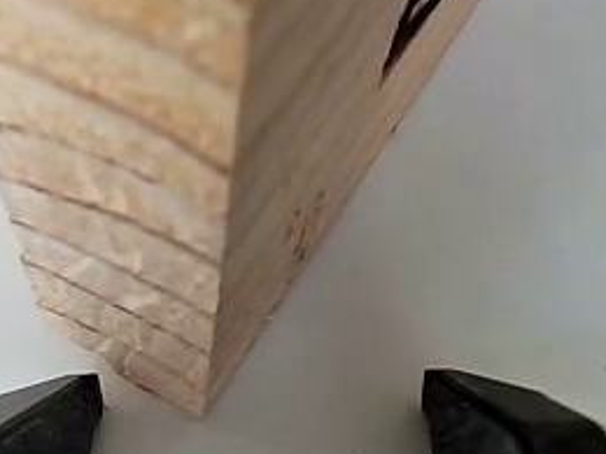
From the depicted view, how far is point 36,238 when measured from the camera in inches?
3.26

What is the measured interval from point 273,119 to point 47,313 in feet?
0.179

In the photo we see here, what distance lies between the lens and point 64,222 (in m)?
0.077

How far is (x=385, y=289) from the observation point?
11.2 cm

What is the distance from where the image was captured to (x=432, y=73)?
138mm

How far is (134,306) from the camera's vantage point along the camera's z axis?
0.275ft

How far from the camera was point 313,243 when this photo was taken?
0.110 m

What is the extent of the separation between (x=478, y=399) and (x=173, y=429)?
0.043 meters

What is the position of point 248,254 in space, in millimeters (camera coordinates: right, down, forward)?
(-6, 3, 76)

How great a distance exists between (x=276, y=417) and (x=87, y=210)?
43mm

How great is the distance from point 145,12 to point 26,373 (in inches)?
2.56

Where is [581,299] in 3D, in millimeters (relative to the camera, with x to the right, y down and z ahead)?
(42, 11, 111)

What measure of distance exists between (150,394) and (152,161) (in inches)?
1.90

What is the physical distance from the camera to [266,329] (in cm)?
10.7

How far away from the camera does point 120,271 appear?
0.259 feet

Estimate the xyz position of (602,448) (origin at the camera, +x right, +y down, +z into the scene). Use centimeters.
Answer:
(2.9, 2.1, 6.9)

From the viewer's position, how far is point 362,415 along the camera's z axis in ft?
0.327
